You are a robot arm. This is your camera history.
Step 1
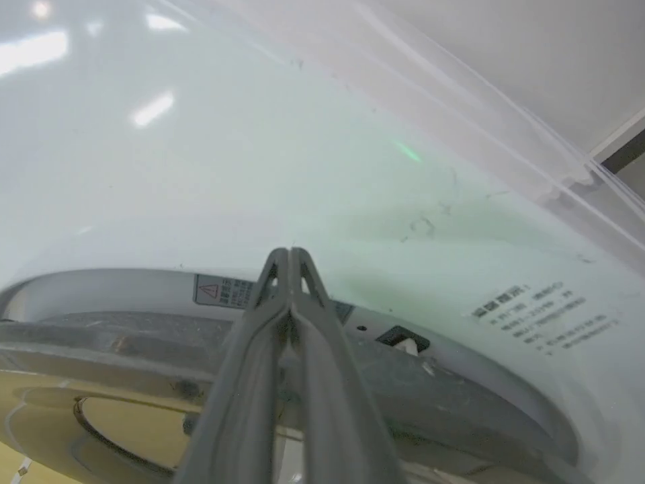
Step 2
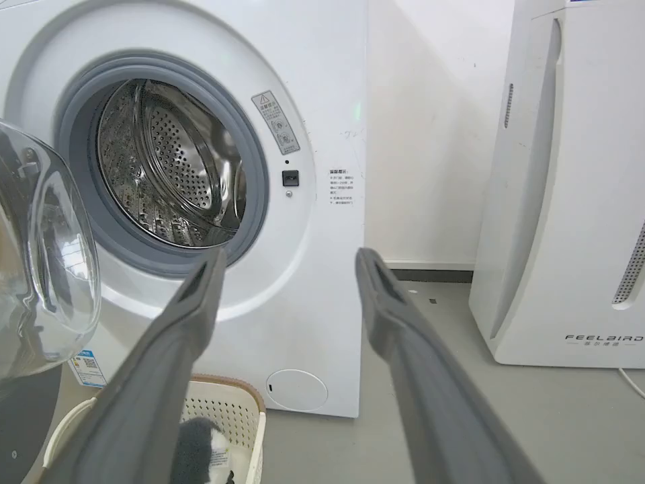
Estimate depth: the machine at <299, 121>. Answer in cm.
40.6
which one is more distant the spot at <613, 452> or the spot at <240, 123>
spot at <613, 452>
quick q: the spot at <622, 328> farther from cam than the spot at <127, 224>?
yes
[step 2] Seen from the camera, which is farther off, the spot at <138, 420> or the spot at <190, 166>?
spot at <190, 166>
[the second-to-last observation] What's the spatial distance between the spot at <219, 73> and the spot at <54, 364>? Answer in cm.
11.9
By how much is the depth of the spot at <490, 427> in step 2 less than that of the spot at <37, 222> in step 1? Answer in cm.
5.3
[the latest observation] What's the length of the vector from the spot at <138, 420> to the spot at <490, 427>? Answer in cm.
6.6
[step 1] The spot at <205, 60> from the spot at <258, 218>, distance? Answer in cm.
4.8
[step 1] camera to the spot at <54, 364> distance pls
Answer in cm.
11.1
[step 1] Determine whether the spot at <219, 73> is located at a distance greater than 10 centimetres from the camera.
no
